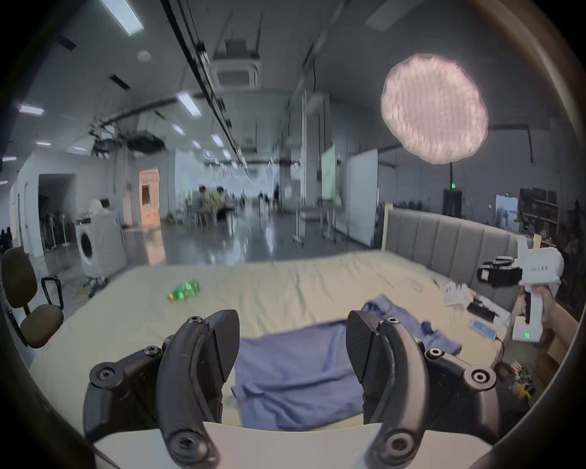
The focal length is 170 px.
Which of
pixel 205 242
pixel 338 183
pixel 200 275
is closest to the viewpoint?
pixel 200 275

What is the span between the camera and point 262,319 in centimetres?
57.2

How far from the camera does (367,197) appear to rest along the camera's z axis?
305.3 centimetres

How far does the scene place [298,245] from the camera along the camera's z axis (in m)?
3.354

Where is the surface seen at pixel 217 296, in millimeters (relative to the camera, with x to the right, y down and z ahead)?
(-341, 274, 707)

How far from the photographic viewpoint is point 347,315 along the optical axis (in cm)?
59.0

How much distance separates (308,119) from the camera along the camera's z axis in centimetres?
561.8

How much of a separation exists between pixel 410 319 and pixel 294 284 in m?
0.555

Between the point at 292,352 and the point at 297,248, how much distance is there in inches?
106.48

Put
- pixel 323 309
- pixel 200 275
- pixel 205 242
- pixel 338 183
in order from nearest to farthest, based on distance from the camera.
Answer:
1. pixel 323 309
2. pixel 200 275
3. pixel 205 242
4. pixel 338 183

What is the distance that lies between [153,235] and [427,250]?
596.0 cm

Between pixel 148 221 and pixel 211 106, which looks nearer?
pixel 211 106

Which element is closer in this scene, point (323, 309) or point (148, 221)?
point (323, 309)

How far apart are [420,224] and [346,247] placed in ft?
7.229

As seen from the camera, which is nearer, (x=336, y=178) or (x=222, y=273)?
(x=222, y=273)

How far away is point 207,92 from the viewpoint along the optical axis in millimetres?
3097

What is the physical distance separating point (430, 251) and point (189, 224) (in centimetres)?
605.6

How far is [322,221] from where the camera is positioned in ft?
17.583

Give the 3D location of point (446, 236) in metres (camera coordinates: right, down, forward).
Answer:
(0.917, 0.005, 0.780)

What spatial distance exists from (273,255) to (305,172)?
167.08 inches

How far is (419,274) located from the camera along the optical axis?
861 mm

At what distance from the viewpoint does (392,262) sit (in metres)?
1.081

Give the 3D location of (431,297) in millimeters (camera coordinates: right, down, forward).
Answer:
(664, 299, 629)
